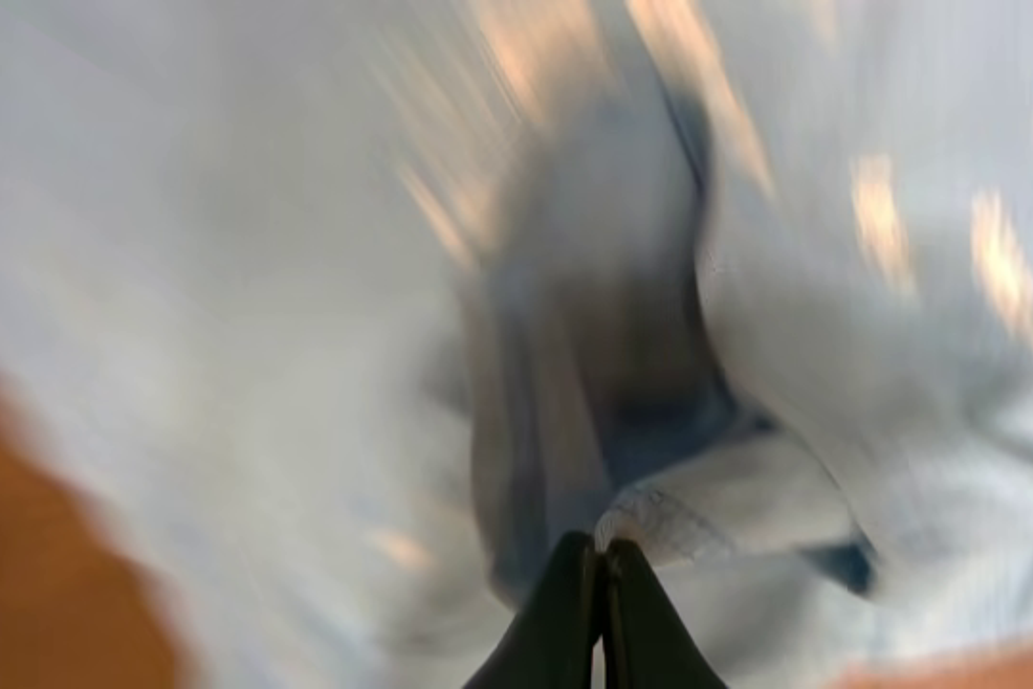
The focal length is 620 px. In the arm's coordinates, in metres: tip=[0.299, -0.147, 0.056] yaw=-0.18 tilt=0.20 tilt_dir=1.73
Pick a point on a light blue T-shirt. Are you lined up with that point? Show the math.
Light blue T-shirt: pixel (890, 383)
Spot straight below the gripper: (619, 412)
Error right in the picture ≈ 0.066 m
Error up in the picture ≈ 0.009 m
Picture right, in the arm's axes = (cos(yaw), sin(yaw)) = (cos(-0.18), sin(-0.18)) = (0.984, -0.179)
Picture up, in the arm's axes = (-sin(yaw), cos(yaw)) = (0.179, 0.984)
Move = error right × picture right + error up × picture up = 0.066 × (0.984, -0.179) + 0.009 × (0.179, 0.984) = (0.067, -0.003) m
Target = tip + move = (0.299, -0.147) + (0.067, -0.003) = (0.366, -0.150) m
Distance to move = √(0.067² + (-0.003)²) = 0.067 m
Lined up (within 0.02 m)? 0.067 ≥ 0.02, so no
